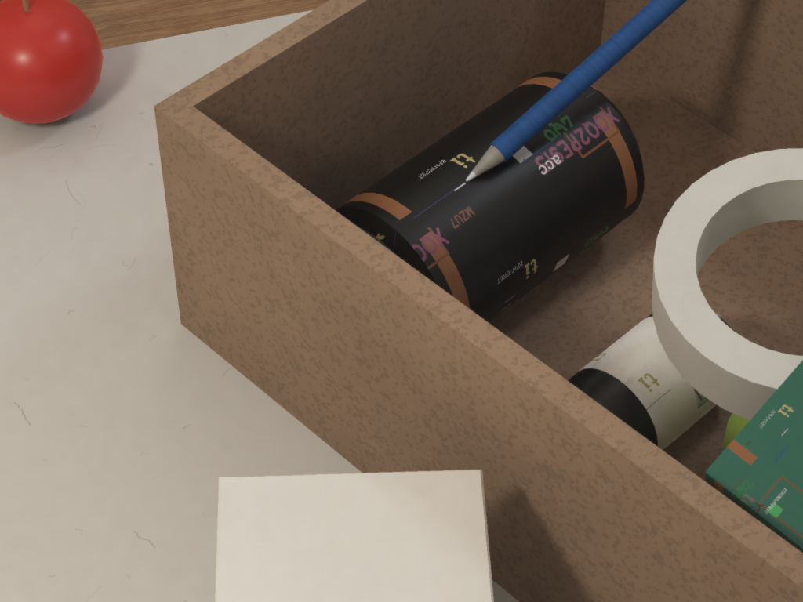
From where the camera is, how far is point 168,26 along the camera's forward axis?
85.62 inches

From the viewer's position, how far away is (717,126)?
866 millimetres

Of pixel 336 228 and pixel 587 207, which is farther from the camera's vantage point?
pixel 587 207

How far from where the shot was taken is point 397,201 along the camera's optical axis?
733 mm

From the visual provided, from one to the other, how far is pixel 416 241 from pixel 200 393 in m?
0.113

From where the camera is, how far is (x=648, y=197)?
836mm

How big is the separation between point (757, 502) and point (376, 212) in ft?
0.673

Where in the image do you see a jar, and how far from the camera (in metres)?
(510, 201), 0.742 metres

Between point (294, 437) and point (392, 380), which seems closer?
point (392, 380)

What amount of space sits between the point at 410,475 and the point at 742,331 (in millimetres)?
210

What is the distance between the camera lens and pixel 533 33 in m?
0.847

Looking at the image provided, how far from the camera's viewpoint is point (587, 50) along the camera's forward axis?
890 mm

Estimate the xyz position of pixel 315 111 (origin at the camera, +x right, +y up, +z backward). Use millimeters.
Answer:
(-34, 75, -759)

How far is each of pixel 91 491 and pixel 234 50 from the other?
26.5 cm

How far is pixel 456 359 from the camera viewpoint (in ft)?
2.087

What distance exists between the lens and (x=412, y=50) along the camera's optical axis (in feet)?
2.576

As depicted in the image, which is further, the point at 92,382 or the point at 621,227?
the point at 621,227

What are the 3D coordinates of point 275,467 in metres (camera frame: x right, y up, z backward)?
(-0.049, -0.065, -0.739)
